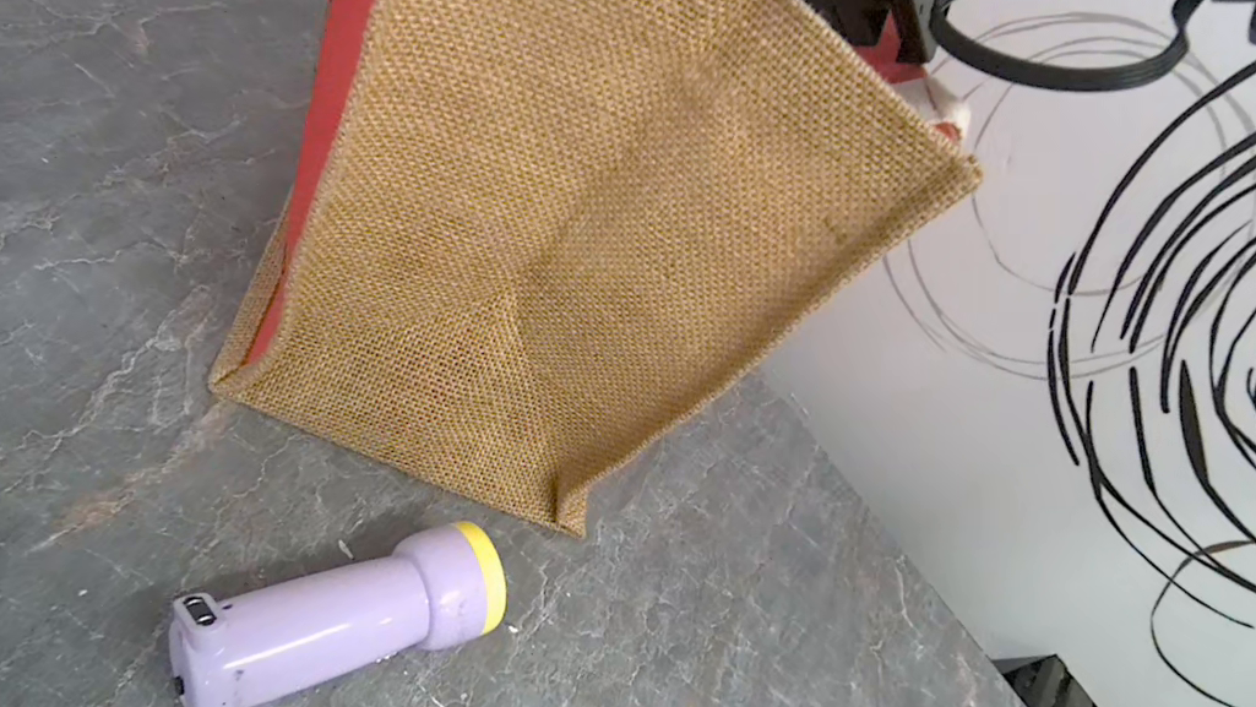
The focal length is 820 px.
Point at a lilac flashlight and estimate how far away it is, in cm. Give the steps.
Location: (261, 646)
Edge pixels: (172, 663), (503, 576)
Span in the image = sqrt((503 - 172)^2 + (663 - 576)^2) = 342 px
Actual span ≈ 12.1 cm
Depth = focal length * actual span / span in the image = 820 * 12.1 / 342 = 29.0 cm
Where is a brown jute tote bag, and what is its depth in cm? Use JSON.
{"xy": [612, 161], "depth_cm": 29.0}
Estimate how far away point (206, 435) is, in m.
0.343
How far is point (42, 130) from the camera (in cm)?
37.4
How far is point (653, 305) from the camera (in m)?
0.318
